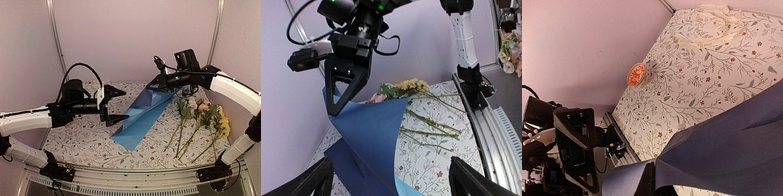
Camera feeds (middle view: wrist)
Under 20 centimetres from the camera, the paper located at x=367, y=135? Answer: Yep
